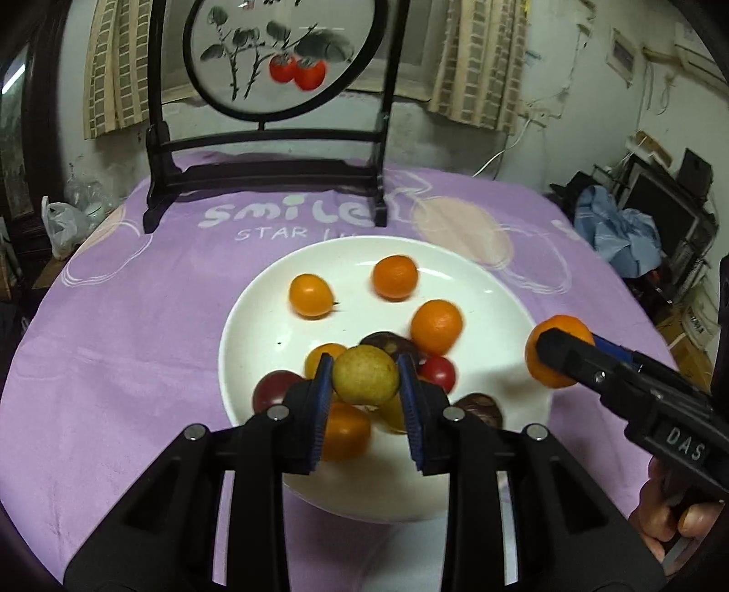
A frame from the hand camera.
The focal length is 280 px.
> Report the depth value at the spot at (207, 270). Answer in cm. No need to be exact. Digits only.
26
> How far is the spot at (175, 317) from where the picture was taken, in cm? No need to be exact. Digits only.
21
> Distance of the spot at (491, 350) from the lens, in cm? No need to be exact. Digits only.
23
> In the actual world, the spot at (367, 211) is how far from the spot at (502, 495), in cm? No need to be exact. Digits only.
37
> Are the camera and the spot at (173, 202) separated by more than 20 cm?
yes
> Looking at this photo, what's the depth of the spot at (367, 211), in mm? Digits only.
393
